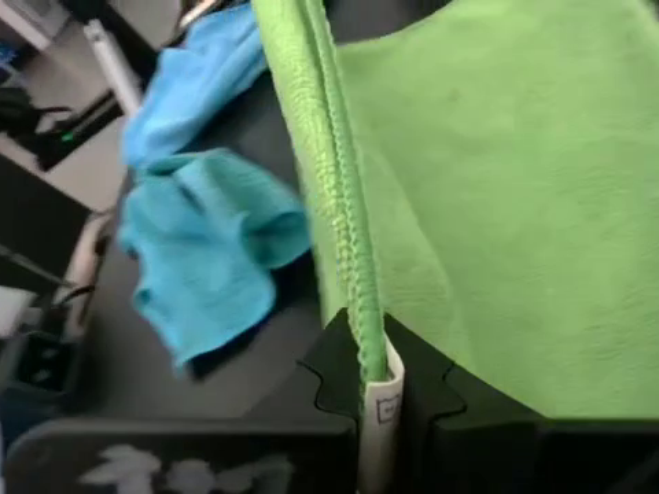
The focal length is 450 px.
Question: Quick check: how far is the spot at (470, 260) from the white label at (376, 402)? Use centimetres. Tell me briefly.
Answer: About 14.9 cm apart.

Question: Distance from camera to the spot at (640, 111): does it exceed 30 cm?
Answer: No

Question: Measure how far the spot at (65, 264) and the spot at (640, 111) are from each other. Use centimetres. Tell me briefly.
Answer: Around 280.3 cm.

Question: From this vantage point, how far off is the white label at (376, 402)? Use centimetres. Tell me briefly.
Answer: About 6.9 cm from the camera.

